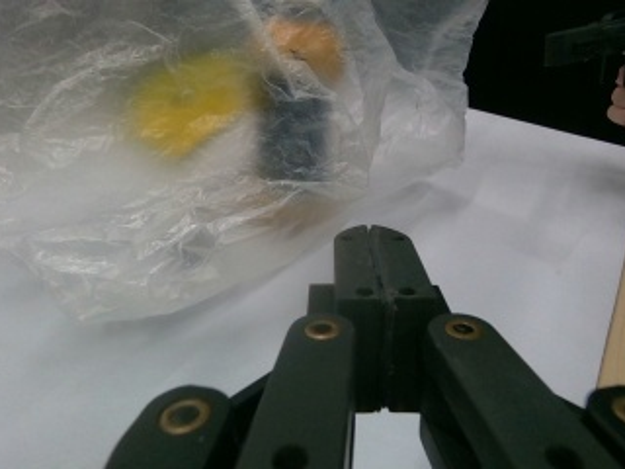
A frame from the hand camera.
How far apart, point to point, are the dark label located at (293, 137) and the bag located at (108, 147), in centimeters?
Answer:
9.7
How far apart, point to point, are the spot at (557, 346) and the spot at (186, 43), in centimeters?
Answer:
25.6
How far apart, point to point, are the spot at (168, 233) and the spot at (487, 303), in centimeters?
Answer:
19.4
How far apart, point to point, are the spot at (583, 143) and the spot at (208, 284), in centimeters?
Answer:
49.7
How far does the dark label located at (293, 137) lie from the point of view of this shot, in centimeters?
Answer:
24.4
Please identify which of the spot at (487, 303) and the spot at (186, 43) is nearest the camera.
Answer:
spot at (186, 43)
